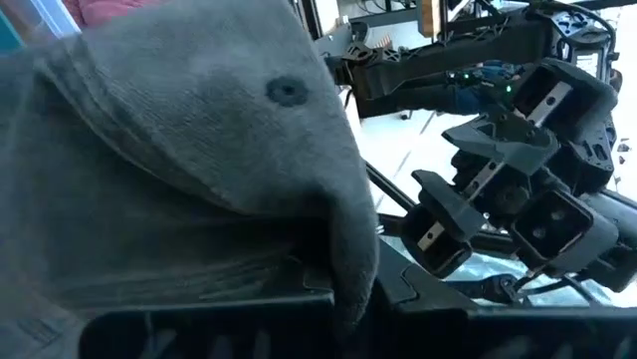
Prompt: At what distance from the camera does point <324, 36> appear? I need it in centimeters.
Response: 64.3 cm

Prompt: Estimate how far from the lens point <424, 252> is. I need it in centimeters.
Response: 30.3 cm

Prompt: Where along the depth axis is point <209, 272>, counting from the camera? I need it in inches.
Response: 3.5 in

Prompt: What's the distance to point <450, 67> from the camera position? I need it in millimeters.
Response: 536 mm

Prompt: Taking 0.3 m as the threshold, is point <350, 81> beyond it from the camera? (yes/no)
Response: yes

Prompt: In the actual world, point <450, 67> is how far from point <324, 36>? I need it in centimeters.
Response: 25.5 cm

